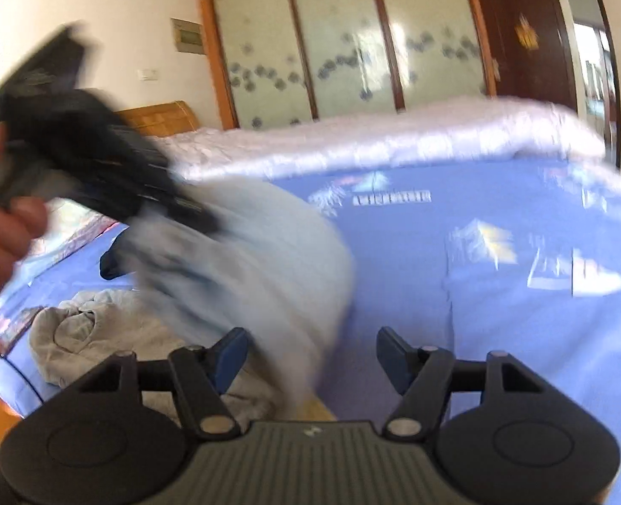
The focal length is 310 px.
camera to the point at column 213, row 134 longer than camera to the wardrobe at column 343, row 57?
Nope.
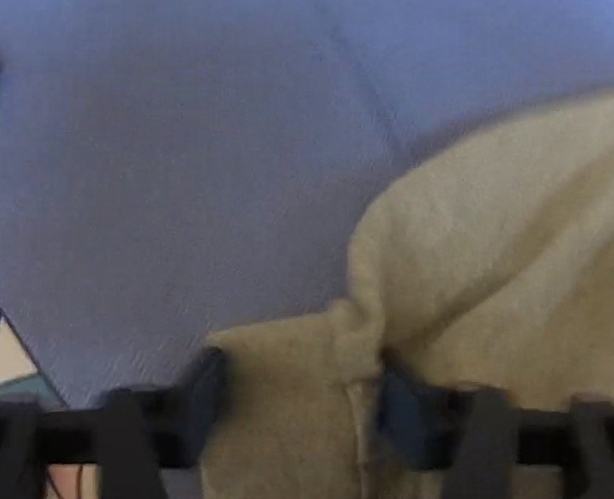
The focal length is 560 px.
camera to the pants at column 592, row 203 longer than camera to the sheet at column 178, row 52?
Nope.
